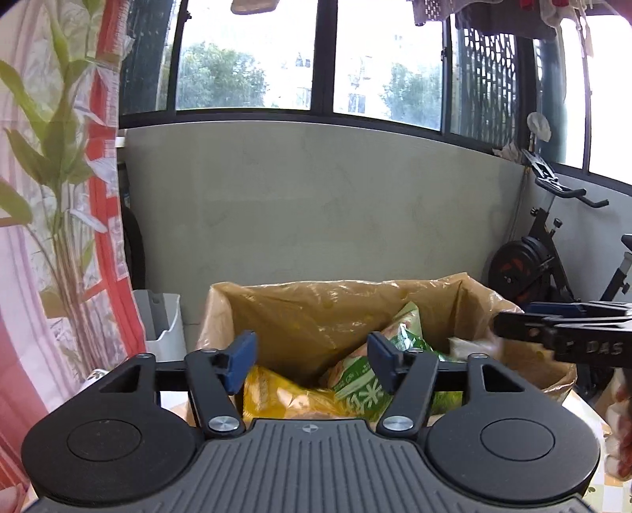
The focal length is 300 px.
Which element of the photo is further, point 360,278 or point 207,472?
point 360,278

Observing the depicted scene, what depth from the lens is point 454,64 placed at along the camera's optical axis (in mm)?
1352

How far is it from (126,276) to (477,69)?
2.21 metres

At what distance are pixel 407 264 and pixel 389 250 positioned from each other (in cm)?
15.0

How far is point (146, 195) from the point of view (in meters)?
1.14

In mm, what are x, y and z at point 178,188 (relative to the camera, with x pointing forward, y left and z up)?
(1169, 578, 346)

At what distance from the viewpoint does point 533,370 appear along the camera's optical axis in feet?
0.69

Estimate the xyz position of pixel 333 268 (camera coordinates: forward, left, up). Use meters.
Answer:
(1.482, -0.114, -0.005)

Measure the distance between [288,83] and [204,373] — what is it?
1487 millimetres

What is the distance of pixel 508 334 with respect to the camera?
226 millimetres

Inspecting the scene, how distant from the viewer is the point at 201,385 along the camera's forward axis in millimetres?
76

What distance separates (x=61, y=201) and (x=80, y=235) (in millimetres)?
84

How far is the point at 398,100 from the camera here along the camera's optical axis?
135.9 centimetres

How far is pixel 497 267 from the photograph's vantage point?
5.021 feet

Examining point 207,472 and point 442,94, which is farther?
point 442,94

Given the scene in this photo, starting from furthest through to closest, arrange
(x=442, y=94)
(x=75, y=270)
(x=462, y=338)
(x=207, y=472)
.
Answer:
(x=442, y=94)
(x=75, y=270)
(x=462, y=338)
(x=207, y=472)

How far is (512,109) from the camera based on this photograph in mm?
1535

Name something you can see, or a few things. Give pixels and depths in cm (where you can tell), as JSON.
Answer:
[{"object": "yellow packet", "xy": [277, 395], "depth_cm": 24.7}, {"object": "white bin", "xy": [164, 324]}, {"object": "exercise bike", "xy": [553, 253], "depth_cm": 114.2}, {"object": "green packet", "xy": [363, 379], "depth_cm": 26.1}, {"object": "yellow plastic bag", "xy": [316, 312], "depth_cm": 30.5}]
